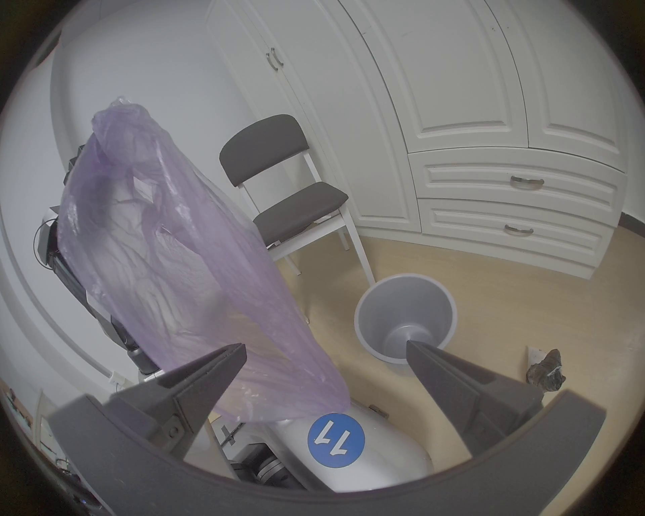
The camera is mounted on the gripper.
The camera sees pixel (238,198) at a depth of 1018 mm.
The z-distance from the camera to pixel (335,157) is 753 mm.
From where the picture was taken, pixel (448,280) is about 591 mm away.
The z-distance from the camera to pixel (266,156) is 670 mm.
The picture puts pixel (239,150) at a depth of 634 mm.
